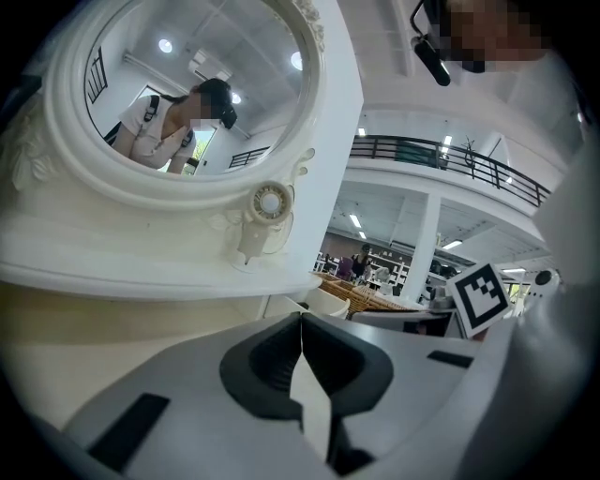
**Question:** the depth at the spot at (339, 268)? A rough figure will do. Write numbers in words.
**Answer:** two hundred eighty-three centimetres

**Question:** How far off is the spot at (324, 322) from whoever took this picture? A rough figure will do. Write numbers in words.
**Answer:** eight centimetres

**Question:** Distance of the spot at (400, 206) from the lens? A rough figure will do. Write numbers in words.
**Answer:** two hundred ninety-four centimetres

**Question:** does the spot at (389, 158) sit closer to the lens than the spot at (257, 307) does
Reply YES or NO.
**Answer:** NO

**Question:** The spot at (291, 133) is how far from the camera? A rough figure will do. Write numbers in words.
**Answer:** twenty-nine centimetres

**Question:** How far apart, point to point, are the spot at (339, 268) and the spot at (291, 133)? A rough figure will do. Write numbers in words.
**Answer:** two hundred eighty-one centimetres

